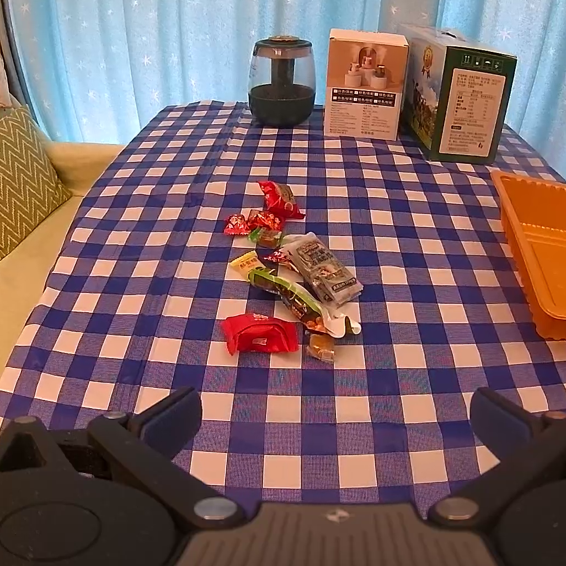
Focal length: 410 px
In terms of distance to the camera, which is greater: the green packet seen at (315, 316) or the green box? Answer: The green box.
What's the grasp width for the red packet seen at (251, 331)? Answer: 3.3 cm.
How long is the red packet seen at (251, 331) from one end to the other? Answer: 6.4 cm.
